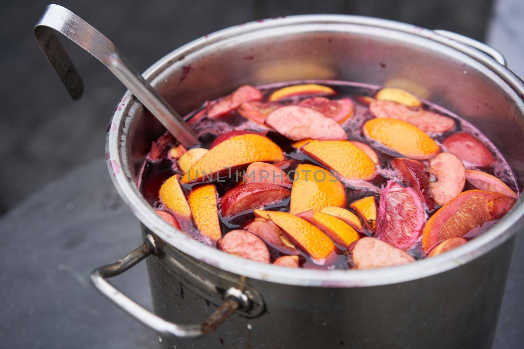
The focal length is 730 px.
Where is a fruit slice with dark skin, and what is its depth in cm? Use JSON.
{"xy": [464, 215], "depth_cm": 53.8}
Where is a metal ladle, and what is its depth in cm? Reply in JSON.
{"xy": [108, 60], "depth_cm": 56.3}
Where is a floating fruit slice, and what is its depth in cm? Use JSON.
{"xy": [233, 156], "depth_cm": 58.1}
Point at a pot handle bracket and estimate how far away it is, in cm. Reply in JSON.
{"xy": [151, 317], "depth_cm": 46.8}
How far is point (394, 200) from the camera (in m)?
0.551
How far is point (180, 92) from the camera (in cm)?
66.5
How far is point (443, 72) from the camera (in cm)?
66.3
